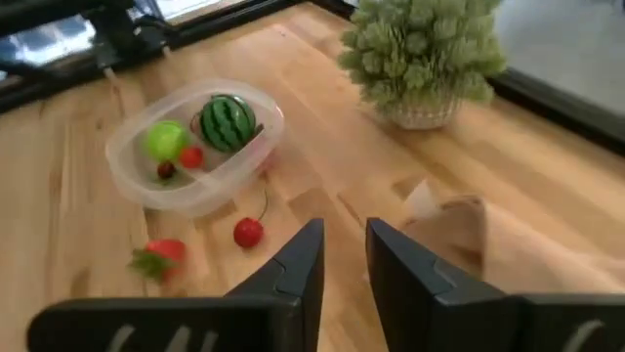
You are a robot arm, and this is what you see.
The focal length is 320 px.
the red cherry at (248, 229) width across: 26 millimetres.
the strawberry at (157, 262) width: 38 millimetres.
